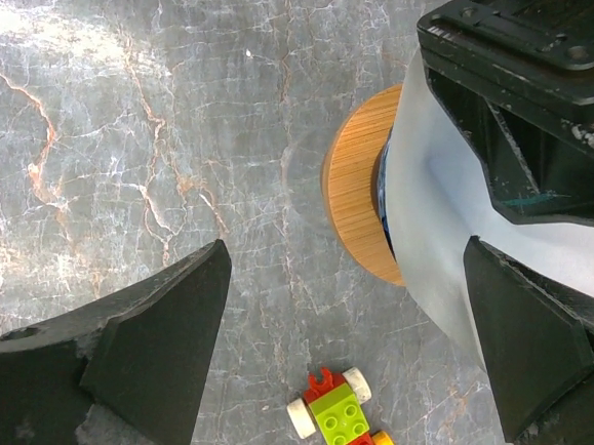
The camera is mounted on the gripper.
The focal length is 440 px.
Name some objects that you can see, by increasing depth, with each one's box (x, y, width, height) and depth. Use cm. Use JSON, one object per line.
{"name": "round wooden coaster", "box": [321, 85, 82, 200], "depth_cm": 20.1}
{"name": "colorful toy block car", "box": [287, 368, 106, 77], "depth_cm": 31.2}

